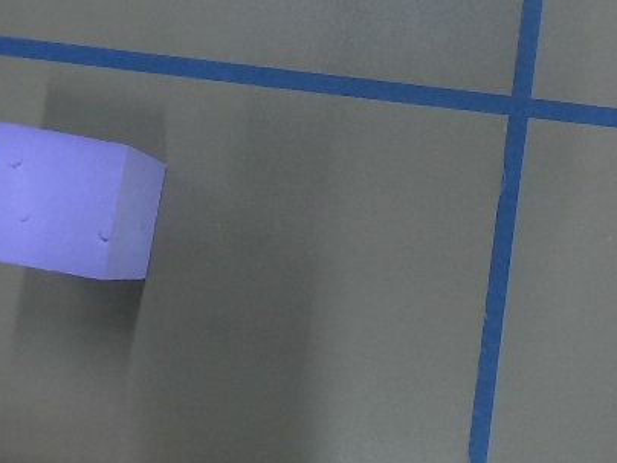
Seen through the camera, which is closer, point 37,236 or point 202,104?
point 37,236

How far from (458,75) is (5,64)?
24.1cm

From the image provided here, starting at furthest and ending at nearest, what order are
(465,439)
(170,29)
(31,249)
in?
(170,29) > (465,439) > (31,249)

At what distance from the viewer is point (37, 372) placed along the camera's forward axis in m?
0.377

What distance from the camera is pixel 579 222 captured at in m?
0.360

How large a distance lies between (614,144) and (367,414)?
0.191 m

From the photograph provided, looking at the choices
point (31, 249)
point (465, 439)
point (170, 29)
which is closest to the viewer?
point (31, 249)

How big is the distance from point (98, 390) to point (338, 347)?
0.127 m

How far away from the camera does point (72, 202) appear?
0.318m

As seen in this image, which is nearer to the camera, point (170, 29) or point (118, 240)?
point (118, 240)

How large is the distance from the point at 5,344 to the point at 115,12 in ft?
0.606

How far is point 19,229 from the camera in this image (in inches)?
12.55

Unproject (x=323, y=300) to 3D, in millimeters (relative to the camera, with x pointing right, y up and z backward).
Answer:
(8, -36, -368)

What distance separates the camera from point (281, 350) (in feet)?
1.208

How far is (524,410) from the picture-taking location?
0.357 metres

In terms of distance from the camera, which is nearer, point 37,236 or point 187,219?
point 37,236

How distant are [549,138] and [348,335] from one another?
14.7 cm

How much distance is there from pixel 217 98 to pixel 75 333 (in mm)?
144

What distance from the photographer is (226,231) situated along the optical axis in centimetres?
37.4

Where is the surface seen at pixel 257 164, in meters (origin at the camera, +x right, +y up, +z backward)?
(-0.027, 0.035, -0.375)

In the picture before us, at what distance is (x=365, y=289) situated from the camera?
1.202 ft

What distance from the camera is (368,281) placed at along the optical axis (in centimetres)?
36.7

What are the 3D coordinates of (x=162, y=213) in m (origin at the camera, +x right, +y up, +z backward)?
(-0.077, 0.010, -0.377)
